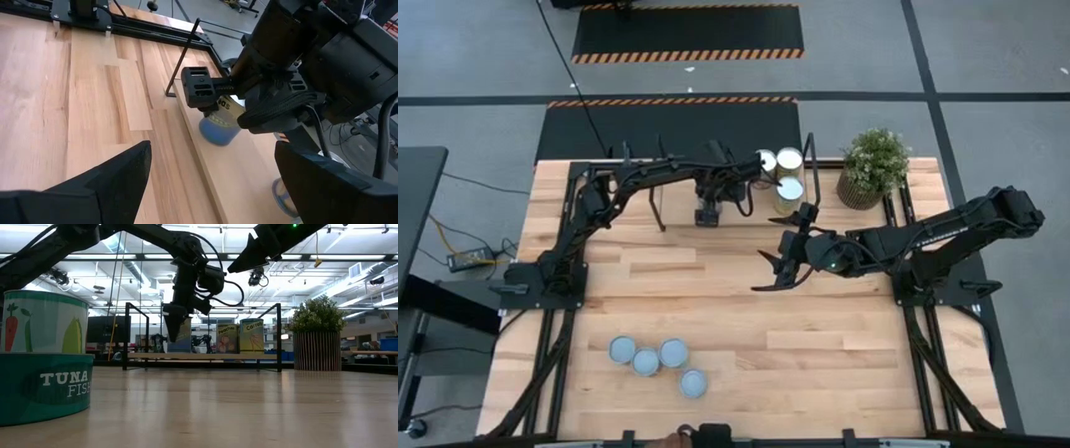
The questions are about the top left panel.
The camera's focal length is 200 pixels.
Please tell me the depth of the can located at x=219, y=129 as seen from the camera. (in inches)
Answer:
12.9 inches
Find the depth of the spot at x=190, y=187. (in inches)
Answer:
13.1 inches
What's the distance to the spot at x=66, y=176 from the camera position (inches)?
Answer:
10.6 inches
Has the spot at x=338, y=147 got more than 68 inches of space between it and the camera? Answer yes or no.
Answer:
yes
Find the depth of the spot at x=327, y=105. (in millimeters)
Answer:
184 millimeters
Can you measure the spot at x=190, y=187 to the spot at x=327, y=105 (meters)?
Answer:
0.235 meters
